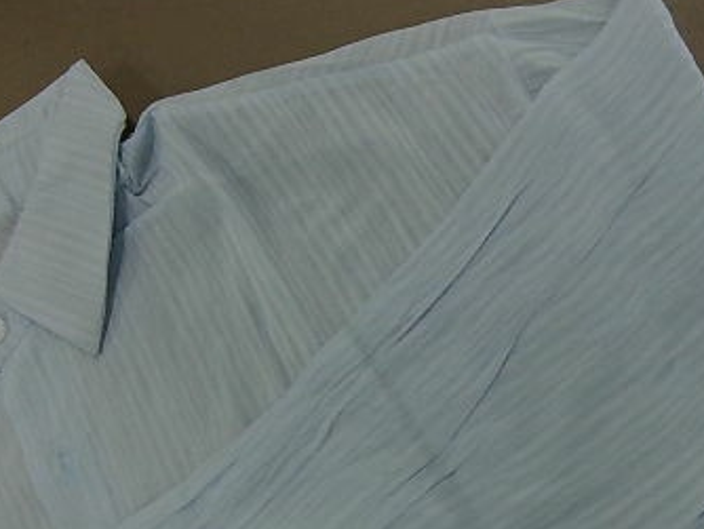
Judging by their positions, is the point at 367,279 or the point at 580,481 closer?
the point at 580,481

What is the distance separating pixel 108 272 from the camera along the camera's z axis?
42.0 centimetres

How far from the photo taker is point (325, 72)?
39.5 centimetres

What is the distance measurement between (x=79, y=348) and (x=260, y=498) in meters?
0.107

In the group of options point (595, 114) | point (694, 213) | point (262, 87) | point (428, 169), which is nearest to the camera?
point (694, 213)

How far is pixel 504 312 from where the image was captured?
342 millimetres

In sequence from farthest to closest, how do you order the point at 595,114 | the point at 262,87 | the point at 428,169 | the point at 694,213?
the point at 262,87 > the point at 428,169 > the point at 595,114 > the point at 694,213

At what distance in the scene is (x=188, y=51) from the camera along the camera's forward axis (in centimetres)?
42.6

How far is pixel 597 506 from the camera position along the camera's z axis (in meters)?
0.314

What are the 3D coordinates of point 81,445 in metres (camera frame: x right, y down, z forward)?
(-0.109, 0.074, 0.410)

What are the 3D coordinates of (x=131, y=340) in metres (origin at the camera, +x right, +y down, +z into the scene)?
(-0.089, 0.031, 0.409)

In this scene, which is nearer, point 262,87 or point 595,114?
point 595,114

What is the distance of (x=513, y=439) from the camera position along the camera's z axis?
0.332 meters

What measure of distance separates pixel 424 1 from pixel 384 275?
109 mm

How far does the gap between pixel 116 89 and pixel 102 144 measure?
0.089ft

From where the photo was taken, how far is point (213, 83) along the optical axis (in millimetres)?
418

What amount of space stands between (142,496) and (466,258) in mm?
161

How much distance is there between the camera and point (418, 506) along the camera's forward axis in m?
0.343

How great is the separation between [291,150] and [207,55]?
62mm

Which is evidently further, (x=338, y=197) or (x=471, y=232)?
(x=338, y=197)

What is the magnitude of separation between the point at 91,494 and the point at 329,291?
0.423 feet

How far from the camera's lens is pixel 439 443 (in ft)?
1.129

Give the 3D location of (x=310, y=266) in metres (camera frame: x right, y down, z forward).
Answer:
(-0.016, 0.001, 0.381)
